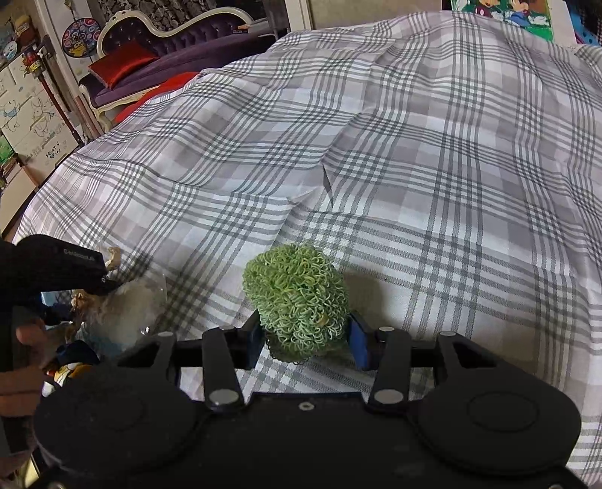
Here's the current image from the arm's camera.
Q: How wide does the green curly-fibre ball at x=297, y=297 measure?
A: 4 centimetres wide.
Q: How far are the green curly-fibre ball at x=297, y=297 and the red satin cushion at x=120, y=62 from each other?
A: Close to 206 centimetres.
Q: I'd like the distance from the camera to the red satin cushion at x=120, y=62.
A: Around 122 centimetres.
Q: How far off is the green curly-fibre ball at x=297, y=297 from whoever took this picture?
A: 11 centimetres from the camera.
